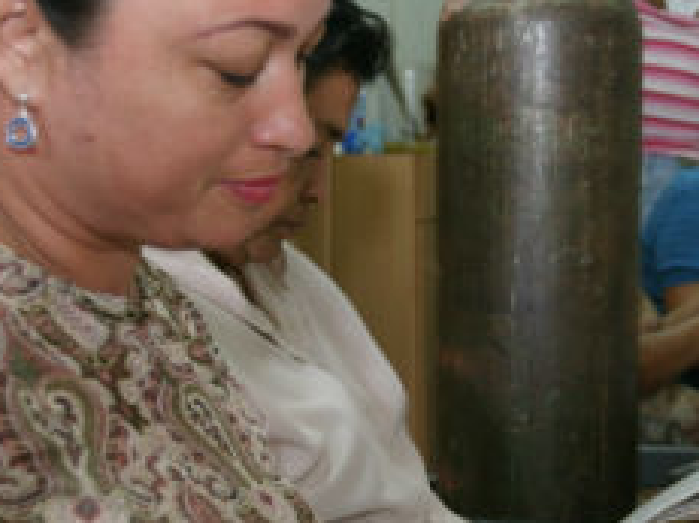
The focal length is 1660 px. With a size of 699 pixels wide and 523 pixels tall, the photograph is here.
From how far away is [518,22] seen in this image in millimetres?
2446

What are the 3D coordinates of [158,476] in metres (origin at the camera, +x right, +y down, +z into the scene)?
(-0.13, 0.15, 1.20)

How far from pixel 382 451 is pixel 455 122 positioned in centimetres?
71

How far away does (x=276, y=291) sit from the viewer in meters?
2.09

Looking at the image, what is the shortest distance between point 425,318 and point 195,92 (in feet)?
13.5

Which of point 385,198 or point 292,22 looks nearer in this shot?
point 292,22

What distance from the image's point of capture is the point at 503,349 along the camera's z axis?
2503 millimetres

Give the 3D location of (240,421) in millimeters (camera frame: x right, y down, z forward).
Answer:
(-89, 133, 1394)

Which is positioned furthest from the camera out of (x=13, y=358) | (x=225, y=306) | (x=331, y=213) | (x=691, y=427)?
(x=331, y=213)

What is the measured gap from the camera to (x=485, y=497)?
2.57 meters

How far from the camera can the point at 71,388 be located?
119 cm

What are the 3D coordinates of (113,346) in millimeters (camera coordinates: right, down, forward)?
(-173, 63, 1251)

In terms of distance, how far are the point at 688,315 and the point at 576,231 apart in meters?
0.93

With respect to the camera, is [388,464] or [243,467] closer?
[243,467]

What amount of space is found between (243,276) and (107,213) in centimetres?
81

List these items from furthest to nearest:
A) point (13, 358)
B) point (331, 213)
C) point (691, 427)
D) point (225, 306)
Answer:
1. point (331, 213)
2. point (691, 427)
3. point (225, 306)
4. point (13, 358)

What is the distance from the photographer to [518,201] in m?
2.47

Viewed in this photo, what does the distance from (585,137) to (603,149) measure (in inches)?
1.5

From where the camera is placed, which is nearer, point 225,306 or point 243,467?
point 243,467

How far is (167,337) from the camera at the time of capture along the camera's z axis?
136 cm

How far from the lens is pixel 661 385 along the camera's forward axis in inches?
126

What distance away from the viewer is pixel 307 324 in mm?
2129

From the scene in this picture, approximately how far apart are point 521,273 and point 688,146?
187 centimetres
